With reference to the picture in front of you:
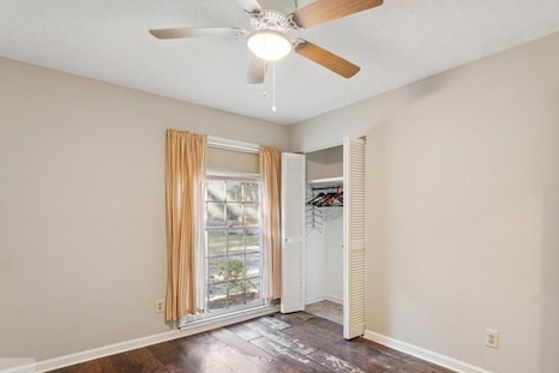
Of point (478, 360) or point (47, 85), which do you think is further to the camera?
point (47, 85)

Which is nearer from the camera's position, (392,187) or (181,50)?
(181,50)

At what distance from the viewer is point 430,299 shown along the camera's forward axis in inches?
101

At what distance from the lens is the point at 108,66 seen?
2.81 meters

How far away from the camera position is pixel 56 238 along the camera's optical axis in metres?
2.82

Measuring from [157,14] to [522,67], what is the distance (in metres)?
2.50

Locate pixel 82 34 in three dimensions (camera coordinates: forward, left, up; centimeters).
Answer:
(234, 131, 101)

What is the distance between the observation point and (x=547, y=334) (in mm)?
1867

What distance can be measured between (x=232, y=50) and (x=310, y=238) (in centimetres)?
281

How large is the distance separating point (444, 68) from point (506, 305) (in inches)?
77.1

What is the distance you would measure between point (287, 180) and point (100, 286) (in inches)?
89.8

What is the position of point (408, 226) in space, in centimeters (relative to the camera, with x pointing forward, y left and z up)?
(281, -123, -38)

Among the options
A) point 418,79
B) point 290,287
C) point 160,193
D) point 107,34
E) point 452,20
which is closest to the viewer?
point 452,20

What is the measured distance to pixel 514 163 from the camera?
2136 mm

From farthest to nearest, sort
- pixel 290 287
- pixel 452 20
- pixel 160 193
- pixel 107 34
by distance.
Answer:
pixel 290 287 > pixel 160 193 > pixel 107 34 > pixel 452 20

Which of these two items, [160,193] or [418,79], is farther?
[160,193]

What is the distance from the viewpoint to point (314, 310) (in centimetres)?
404

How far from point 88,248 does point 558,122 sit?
3.85m

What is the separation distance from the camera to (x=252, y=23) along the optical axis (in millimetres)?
1829

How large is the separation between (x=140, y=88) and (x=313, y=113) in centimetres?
187

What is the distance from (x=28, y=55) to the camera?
2688 millimetres

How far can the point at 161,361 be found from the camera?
275 centimetres

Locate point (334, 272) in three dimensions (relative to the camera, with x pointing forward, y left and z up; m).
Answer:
(4.46, -0.83, -1.30)
